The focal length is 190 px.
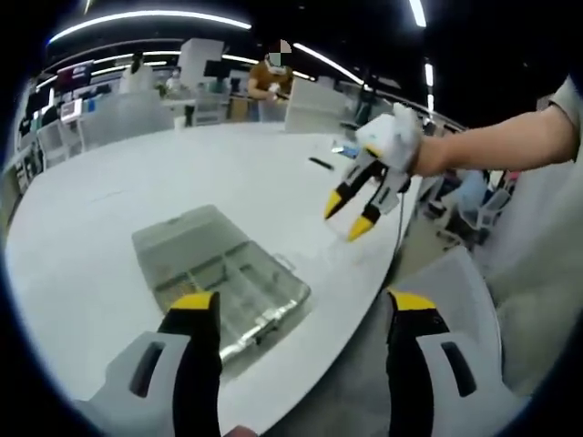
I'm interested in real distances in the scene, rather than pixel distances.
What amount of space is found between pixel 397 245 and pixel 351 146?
1051 millimetres

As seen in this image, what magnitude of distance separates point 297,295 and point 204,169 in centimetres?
47.4

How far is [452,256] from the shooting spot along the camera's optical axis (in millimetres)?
201

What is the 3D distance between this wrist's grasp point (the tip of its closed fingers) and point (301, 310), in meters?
0.151

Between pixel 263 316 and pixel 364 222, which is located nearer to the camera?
pixel 263 316

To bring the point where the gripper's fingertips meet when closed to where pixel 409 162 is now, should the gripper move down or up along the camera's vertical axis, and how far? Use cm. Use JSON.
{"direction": "up", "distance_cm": 11.6}

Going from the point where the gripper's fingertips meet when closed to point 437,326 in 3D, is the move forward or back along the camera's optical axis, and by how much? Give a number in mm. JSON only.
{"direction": "back", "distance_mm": 63}

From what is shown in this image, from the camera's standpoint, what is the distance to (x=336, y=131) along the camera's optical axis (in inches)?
65.15

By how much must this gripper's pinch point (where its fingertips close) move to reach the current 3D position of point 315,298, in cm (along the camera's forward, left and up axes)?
(14.5, -2.6, -7.8)

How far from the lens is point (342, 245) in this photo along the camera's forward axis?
1.265 feet

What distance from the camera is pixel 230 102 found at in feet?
11.562

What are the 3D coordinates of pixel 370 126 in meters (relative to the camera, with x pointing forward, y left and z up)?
(0.213, -0.088, 0.107)

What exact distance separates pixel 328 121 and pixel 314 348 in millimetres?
1586

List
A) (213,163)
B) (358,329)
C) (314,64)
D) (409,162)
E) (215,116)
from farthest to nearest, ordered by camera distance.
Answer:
(314,64) > (215,116) > (213,163) > (358,329) > (409,162)

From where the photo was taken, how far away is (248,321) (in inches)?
8.40

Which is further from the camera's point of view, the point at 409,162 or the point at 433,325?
the point at 409,162

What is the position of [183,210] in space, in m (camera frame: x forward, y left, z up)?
(0.354, 0.244, 0.003)

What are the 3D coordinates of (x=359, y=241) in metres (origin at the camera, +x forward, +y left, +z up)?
(0.407, -0.130, -0.065)

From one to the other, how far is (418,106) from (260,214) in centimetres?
534.2

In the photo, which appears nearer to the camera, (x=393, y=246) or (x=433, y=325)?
(x=433, y=325)

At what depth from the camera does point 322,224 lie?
0.431 meters

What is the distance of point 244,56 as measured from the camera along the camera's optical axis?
330.6cm

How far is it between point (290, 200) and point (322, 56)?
4.875 meters

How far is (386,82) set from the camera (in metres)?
3.673

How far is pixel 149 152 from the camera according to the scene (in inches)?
22.02

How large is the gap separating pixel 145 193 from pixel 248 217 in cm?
28.1

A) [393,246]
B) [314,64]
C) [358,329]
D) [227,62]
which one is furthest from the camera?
[314,64]
